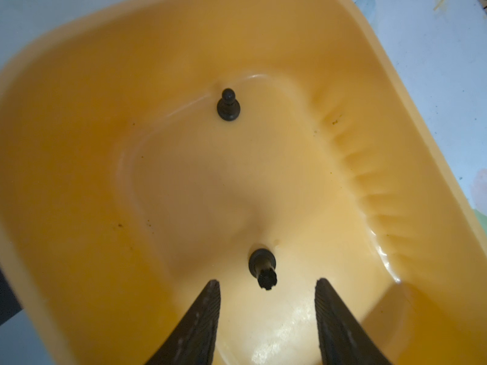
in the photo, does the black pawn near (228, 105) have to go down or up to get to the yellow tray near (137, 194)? down
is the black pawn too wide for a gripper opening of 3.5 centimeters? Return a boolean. False
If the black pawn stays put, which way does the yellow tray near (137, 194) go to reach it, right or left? right
